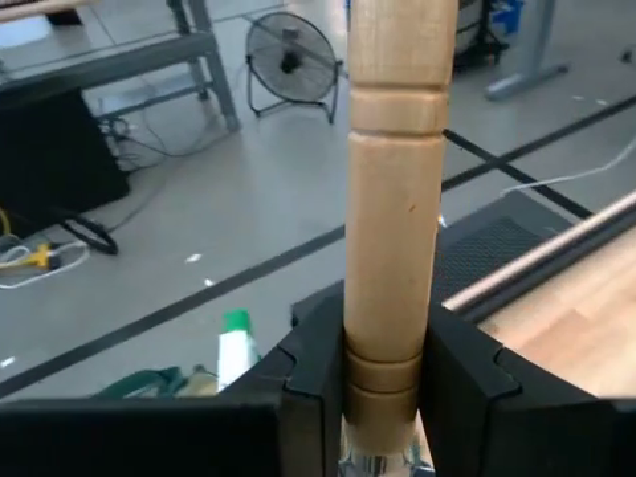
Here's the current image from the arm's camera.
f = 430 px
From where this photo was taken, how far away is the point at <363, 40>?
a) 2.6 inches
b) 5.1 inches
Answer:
a) 2.6 inches
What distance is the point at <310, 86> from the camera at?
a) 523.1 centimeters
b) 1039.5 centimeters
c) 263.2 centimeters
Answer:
c) 263.2 centimeters
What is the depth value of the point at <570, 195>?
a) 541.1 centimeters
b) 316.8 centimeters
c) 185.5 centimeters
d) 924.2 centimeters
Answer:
c) 185.5 centimeters
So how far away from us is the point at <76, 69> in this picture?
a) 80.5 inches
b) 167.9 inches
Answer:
a) 80.5 inches
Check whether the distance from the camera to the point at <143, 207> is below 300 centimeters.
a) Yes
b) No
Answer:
a) Yes
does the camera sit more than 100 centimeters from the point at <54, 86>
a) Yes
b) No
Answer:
a) Yes
